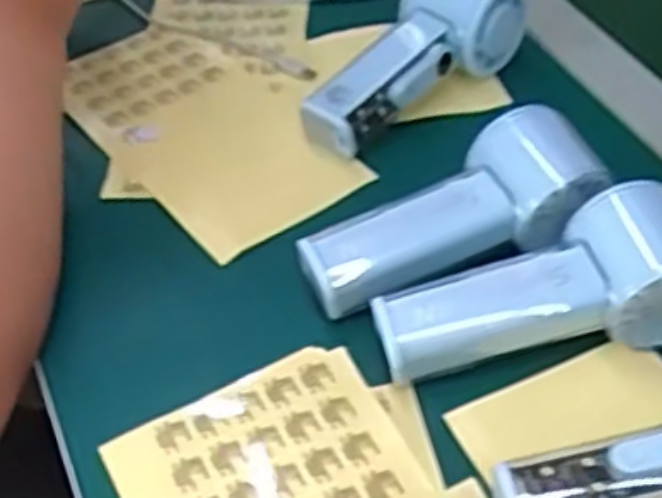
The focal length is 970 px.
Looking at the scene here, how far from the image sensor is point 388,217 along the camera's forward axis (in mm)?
474

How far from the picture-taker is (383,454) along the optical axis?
40.0 cm

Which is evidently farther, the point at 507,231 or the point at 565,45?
the point at 565,45

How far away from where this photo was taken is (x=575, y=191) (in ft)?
1.475

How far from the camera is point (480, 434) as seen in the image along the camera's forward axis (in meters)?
0.423

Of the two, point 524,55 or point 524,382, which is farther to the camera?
point 524,55

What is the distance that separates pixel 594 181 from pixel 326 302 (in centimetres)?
13.7

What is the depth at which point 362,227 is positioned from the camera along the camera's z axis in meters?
0.471

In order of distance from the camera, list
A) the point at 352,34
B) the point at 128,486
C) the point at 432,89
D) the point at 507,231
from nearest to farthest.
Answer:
the point at 128,486 → the point at 507,231 → the point at 432,89 → the point at 352,34

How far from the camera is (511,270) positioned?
0.440m

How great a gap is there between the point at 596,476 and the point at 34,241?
28.6 cm

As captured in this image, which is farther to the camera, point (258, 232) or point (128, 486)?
point (258, 232)

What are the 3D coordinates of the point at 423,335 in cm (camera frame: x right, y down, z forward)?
(4.1, 3.8, 42.3)

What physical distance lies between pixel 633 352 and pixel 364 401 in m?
0.127

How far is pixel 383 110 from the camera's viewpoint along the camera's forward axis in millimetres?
563

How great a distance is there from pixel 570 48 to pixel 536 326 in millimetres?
303

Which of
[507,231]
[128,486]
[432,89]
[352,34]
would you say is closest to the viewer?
[128,486]

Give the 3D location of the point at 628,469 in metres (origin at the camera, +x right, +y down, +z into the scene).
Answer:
(0.110, 0.082, 0.350)

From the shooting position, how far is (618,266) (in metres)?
0.439

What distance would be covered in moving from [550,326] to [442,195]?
3.53 inches

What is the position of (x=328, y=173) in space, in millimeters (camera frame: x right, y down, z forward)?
(-1, -42, 543)

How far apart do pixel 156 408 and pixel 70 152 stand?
0.204 metres

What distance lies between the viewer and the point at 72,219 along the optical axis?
55.0cm
